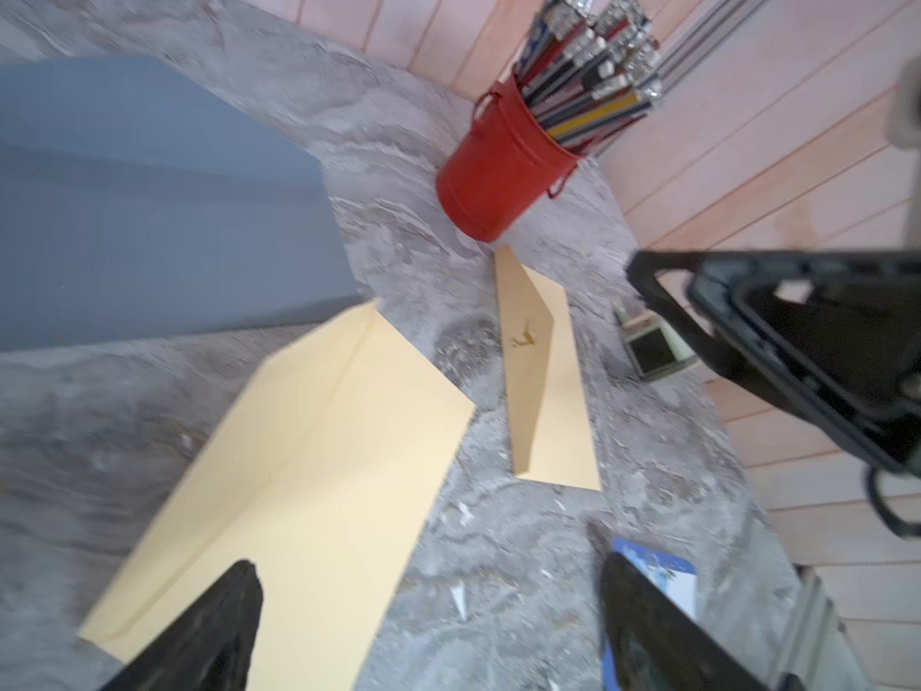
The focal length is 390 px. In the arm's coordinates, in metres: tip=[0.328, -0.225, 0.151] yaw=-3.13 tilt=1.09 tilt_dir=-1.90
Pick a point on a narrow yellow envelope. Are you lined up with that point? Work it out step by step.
Narrow yellow envelope: pixel (550, 428)
Going straight down, the gripper lands at: (285, 581)
Offset right in the image ≈ 0.213 m
Offset up in the image ≈ 0.115 m
Image right, in the arm's axes = (cos(yaw), sin(yaw)) = (cos(-3.13), sin(-3.13)) = (-1.000, -0.012)
Image up, in the arm's axes = (-sin(yaw), cos(yaw)) = (0.012, -1.000)
Move = offset right × image right + offset up × image up = 0.213 × (-1.000, -0.012) + 0.115 × (0.012, -1.000) = (-0.212, -0.118) m
Goal = tip + move = (0.328, -0.225) + (-0.212, -0.118) = (0.116, -0.343) m
Length of the move = √((-0.212)² + (-0.118)²) = 0.243 m
Lined up (within 0.02 m)? 0.243 ≥ 0.02, so no
